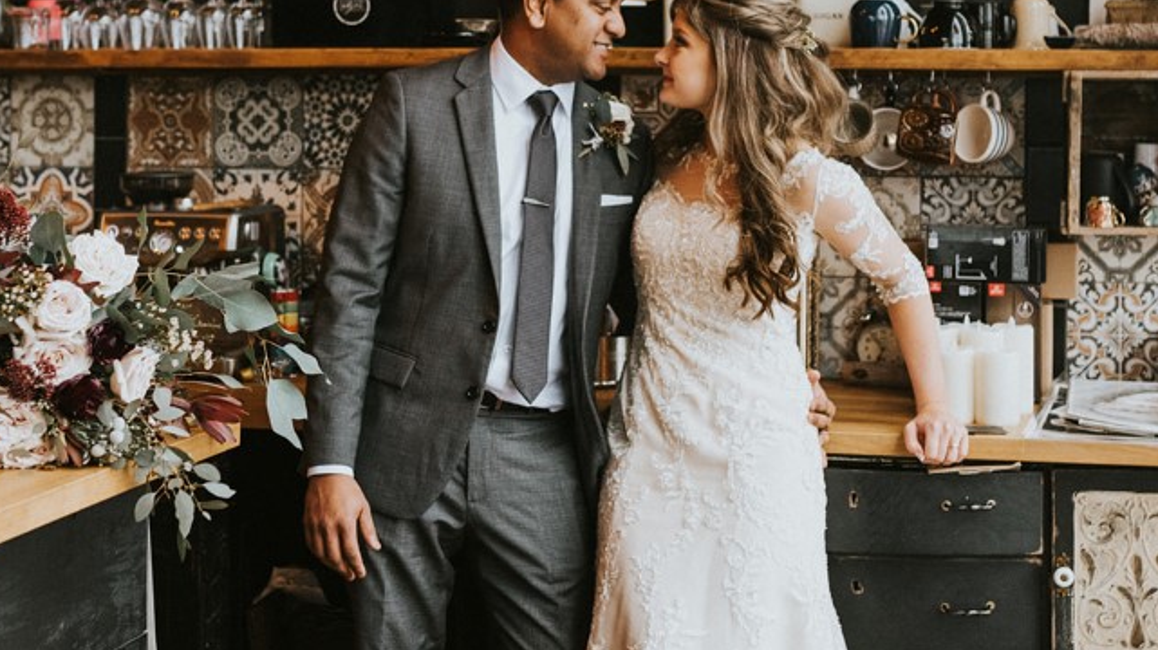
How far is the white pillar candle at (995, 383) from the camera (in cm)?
347.9
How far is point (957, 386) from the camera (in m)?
3.49
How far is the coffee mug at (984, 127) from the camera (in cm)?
403.5
